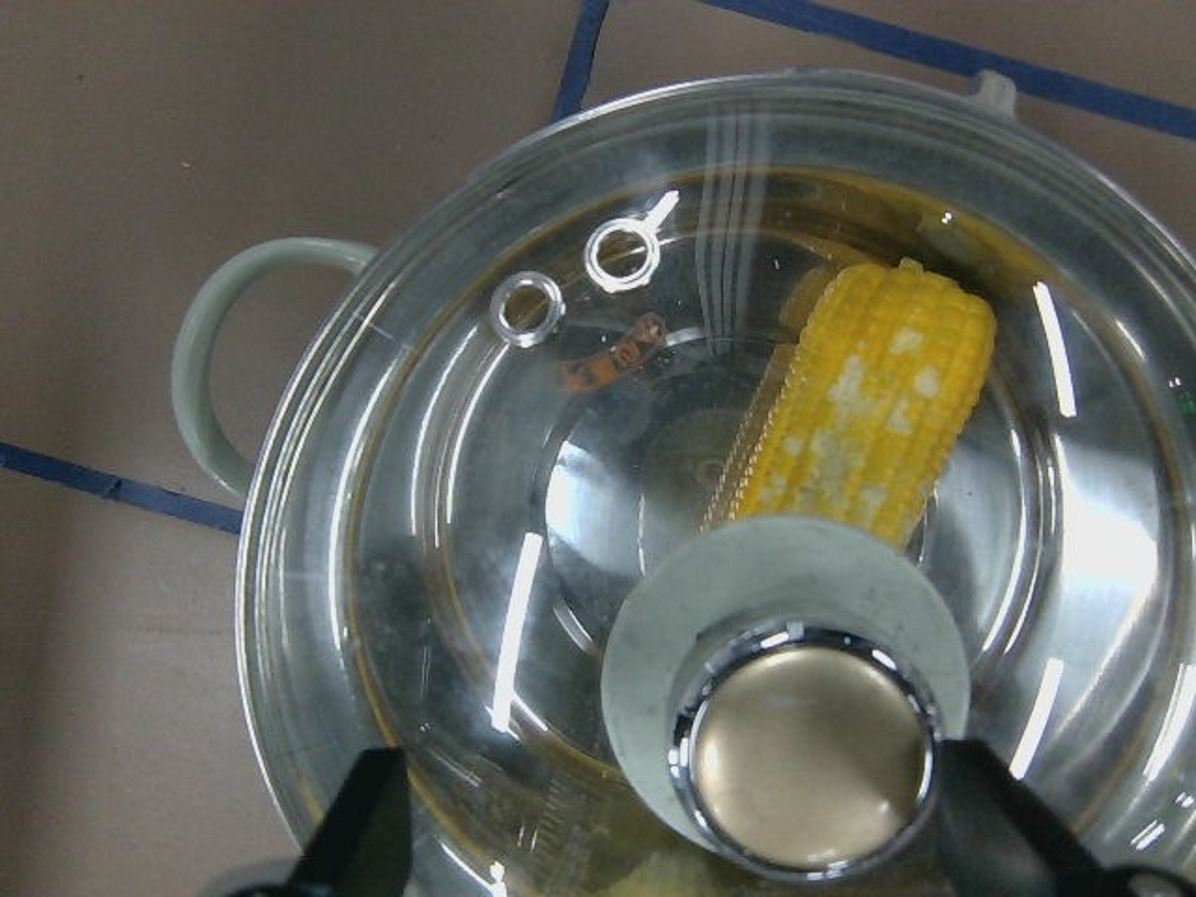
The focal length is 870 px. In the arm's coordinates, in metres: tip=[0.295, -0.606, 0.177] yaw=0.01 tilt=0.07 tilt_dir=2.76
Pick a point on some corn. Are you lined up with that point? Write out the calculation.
Corn: pixel (871, 400)
Where the gripper would land: (665, 761)
Gap right in the picture ≈ 0.056 m
Gap up in the picture ≈ 0.062 m
Picture right, in the arm's axes = (cos(yaw), sin(yaw)) = (cos(0.01), sin(0.01)) = (1.000, 0.010)
Picture up, in the arm's axes = (-sin(yaw), cos(yaw)) = (-0.010, 1.000)
Move = gap right · picture right + gap up · picture up = 0.056 · (1.000, 0.010) + 0.062 · (-0.010, 1.000) = (0.055, 0.063) m
Target = tip + move = (0.295, -0.606) + (0.055, 0.063) = (0.350, -0.543) m
Length of the move = √(0.055² + 0.063²) = 0.084 m
Lined up (within 0.02 m)? 0.084 ≥ 0.02, so no
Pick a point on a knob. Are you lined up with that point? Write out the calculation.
Knob: pixel (802, 757)
Where the gripper would land: (665, 761)
Gap right in the picture ≈ 0.022 m
Gap up in the picture ≈ 0.009 m
Picture right, in the arm's axes = (cos(yaw), sin(yaw)) = (cos(0.01), sin(0.01)) = (1.000, 0.010)
Picture up, in the arm's axes = (-sin(yaw), cos(yaw)) = (-0.010, 1.000)
Move = gap right · picture right + gap up · picture up = 0.022 · (1.000, 0.010) + 0.009 · (-0.010, 1.000) = (0.022, 0.009) m
Target = tip + move = (0.295, -0.606) + (0.022, 0.009) = (0.317, -0.597) m
Length of the move = √(0.022² + 0.009²) = 0.024 m
Lined up (within 0.02 m)? 0.024 ≥ 0.02, so no
